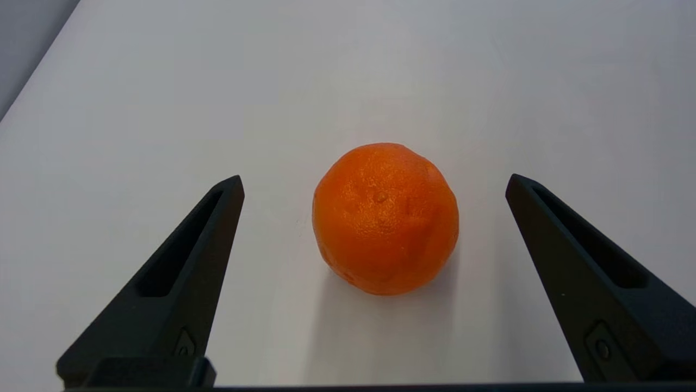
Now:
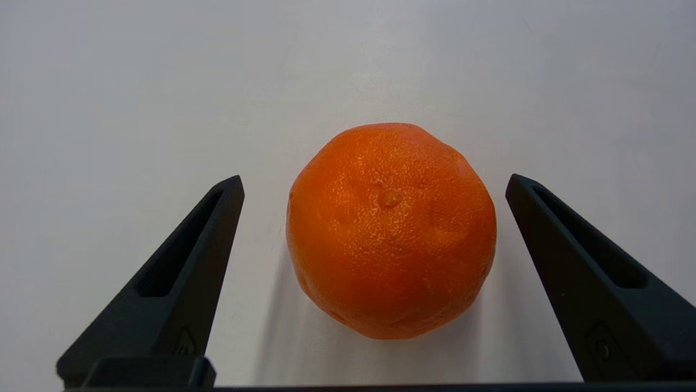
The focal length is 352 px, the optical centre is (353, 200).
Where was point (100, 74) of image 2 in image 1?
[157, 99]
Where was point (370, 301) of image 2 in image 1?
[368, 264]
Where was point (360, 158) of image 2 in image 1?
[361, 169]
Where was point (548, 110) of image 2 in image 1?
[515, 123]
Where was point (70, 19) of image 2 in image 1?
[130, 54]
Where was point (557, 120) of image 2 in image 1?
[522, 131]
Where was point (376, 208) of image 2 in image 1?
[371, 203]
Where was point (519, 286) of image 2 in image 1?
[485, 261]
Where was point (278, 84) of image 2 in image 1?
[299, 105]
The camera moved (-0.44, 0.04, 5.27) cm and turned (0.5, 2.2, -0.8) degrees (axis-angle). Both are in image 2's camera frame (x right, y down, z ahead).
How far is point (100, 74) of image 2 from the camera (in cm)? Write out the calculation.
Same point in image 1: (157, 99)
Lens distortion: small
With the camera's turn undone = (157, 99) rotated by (-0.5, -2.2, 0.8) degrees = (141, 97)
Shift in x = 141 − 100 = 41 px
Pixels from centre = 141 − 353 = -212 px
Depth = (focal length × move right − pixels from centre × move ahead) / shift = (352 × (-0.44) − (-212) × 5.27) / 41 = (-154.88 − (-1117.24)) / 41 = 962.36 / 41 = 23.5 cm
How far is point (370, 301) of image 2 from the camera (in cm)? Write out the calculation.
Same point in image 1: (368, 264)
Lens distortion: small
With the camera's turn undone = (368, 264) rotated by (-0.5, -2.2, 0.8) degrees = (354, 267)
Shift in y = 267 − 301 = -34 px
Pixels from centre = 267 − 200 = 67 px
Depth = (focal length × move down − pixels from centre × move ahead) / shift = (352 × 0.04 − 67 × 5.27) / (-34) = (14.08 − 353.09) / (-34) = -339.01 / (-34) = 10.0 cm
